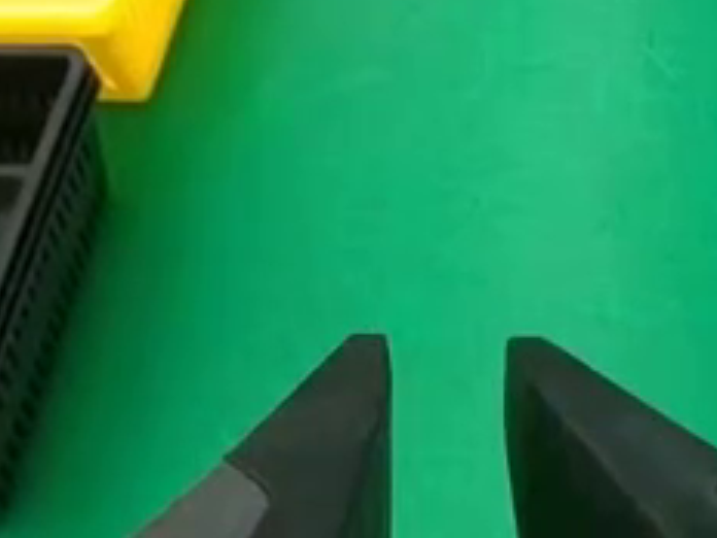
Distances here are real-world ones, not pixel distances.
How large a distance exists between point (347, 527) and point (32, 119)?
0.306m

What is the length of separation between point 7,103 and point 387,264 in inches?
5.61

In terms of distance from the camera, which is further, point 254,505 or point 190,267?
point 190,267

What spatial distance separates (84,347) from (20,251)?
5.7 cm

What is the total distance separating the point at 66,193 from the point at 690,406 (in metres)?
0.203

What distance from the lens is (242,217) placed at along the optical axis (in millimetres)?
353

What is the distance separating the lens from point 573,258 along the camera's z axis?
0.323m

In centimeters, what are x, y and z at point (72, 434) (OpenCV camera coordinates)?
(-9.1, 5.3, 32.2)

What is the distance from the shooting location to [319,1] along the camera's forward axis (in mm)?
400

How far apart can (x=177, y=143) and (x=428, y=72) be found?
0.321 feet

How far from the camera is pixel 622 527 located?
0.070 m

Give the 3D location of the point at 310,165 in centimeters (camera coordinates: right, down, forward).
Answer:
(-1.7, -3.8, 36.0)

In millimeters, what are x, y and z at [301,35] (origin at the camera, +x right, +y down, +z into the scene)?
(-23, -93, 393)

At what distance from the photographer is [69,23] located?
33.4 centimetres

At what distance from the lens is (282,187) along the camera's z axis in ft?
1.173

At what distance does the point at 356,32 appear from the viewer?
38.8cm

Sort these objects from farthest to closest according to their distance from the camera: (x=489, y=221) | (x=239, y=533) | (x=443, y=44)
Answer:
1. (x=443, y=44)
2. (x=489, y=221)
3. (x=239, y=533)

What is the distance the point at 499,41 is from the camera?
374 millimetres

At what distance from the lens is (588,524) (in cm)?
7.6

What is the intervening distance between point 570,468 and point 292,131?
29.9cm

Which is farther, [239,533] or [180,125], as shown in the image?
[180,125]

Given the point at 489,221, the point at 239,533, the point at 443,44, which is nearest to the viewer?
the point at 239,533

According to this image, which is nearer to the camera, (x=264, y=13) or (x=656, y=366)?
(x=656, y=366)
